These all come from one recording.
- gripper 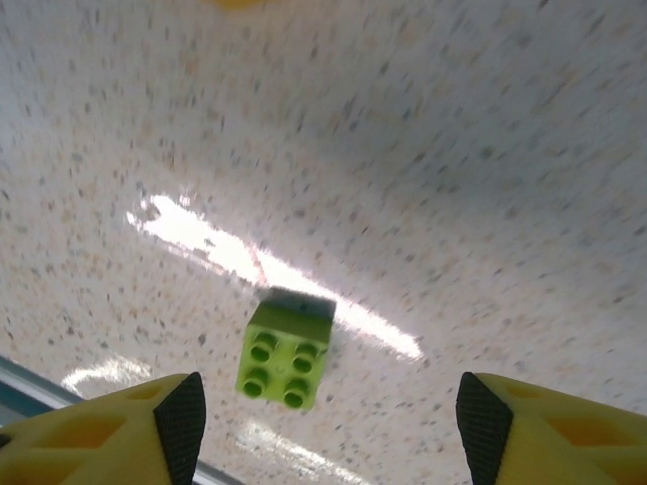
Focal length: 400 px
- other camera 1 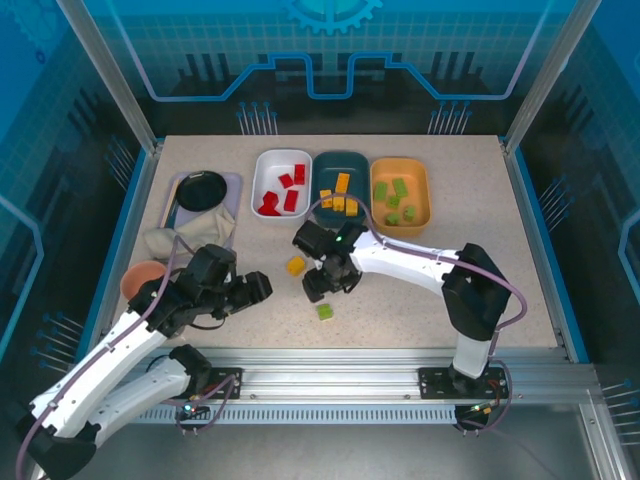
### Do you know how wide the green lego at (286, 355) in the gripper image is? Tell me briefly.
Close to 1.2 inches.

